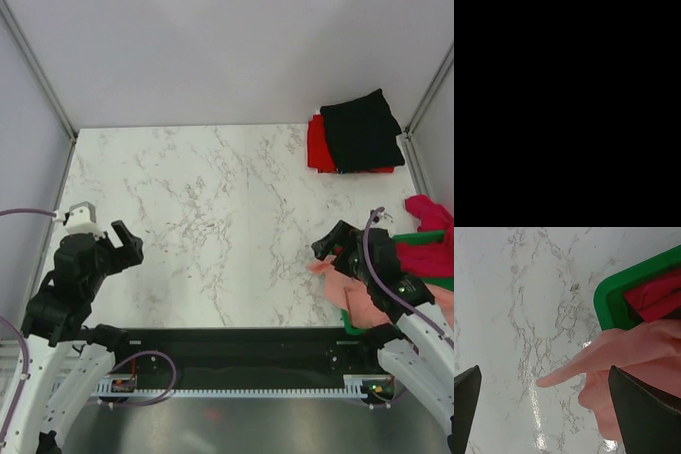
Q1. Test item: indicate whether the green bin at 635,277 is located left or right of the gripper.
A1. right

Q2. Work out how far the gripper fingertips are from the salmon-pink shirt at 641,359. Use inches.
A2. 2.8 inches

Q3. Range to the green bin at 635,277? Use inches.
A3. 6.7 inches

